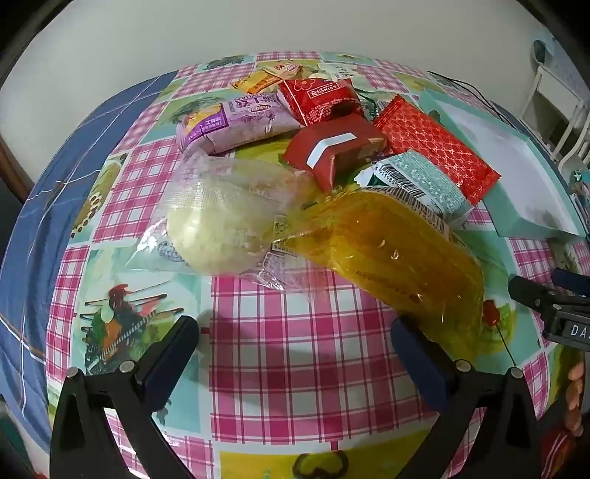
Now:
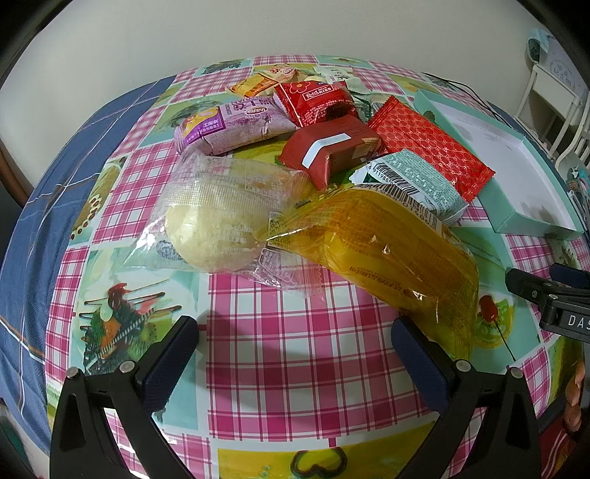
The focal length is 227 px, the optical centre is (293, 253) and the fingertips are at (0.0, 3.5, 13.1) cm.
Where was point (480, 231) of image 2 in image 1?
[484, 235]
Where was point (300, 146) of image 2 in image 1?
[304, 145]
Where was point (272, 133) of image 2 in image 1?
[276, 131]
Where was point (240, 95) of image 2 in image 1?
[243, 92]
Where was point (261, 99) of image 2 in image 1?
[265, 96]
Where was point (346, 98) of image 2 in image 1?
[352, 97]
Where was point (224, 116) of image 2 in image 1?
[227, 114]
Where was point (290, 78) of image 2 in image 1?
[294, 75]
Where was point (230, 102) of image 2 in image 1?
[233, 99]
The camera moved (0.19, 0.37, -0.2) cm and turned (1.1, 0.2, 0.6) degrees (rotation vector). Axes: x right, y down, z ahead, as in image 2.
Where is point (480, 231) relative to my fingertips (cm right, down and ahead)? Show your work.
In image 1: (484, 235)
Lens distortion: too large to triangulate
Depth by eye: about 14.3 cm
Right of the camera: about 15.7 cm
Down from the camera: about -1.8 cm
From the fingertips = (right, down, depth) - fingertips = (15.7, -1.8, 14.3) - (0.0, 3.5, 13.1) = (15.7, -5.3, 1.2) cm
Would closing now pinch that exact spot? no
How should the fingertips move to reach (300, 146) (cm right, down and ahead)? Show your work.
In image 1: (304, 145)
Lens distortion: small
Without the rotation = (304, 145) rotated by (-1.1, -0.2, -0.6) degrees = (302, 150)
Shift in y = 150 - 146 = 4 px, too small to triangulate
Depth by eye: about 15.4 cm
Right of the camera: about 0.5 cm
Down from the camera: about -7.9 cm
From the fingertips = (right, down, depth) - fingertips = (0.5, -7.9, 15.4) - (0.0, 3.5, 13.1) = (0.5, -11.4, 2.3) cm
Would closing now pinch that exact spot? no
